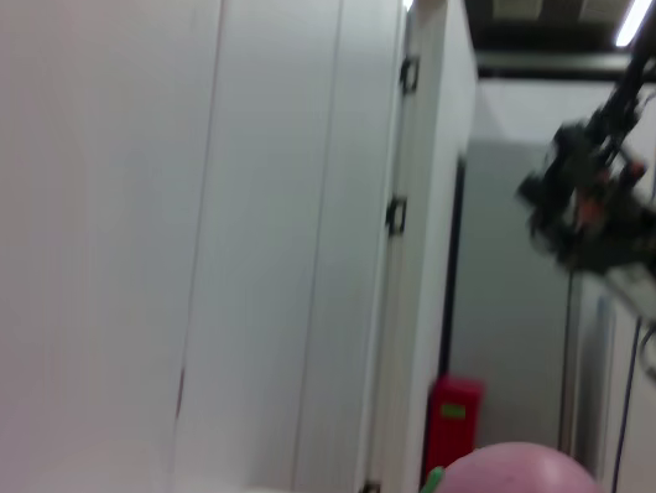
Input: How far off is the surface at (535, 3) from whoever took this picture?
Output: 8.7 feet
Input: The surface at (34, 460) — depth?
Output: 1.5 feet
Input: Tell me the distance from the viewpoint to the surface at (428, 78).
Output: 5.5 feet
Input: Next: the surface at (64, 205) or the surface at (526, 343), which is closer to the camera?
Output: The surface at (64, 205)
